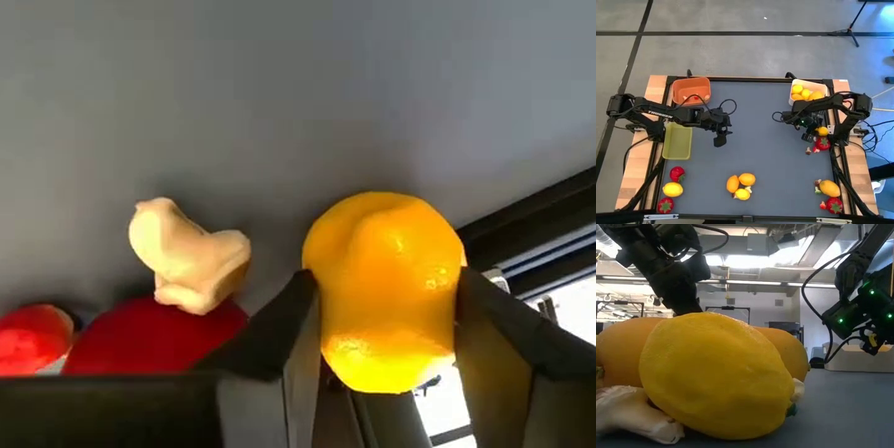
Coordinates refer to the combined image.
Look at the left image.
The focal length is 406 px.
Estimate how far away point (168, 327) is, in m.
0.112
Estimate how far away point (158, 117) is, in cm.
8.2
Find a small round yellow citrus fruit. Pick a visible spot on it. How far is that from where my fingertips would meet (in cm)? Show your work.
Where the fingertips would meet: pixel (370, 292), depth ≈ 10.9 cm
Small round yellow citrus fruit: pixel (384, 293), depth ≈ 9.2 cm
Ahead = object depth − fingertip depth = 9.2 − 10.9 = -1.7 cm
Right of the fingertips ≈ 0.1 cm
Down from the fingertips ≈ -0.3 cm
Straight-line distance = √(ahead² + right² + down²) = √((-1.7)² + 0.1² + (-0.3)²) = 1.7 cm
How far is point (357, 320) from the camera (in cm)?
9.3
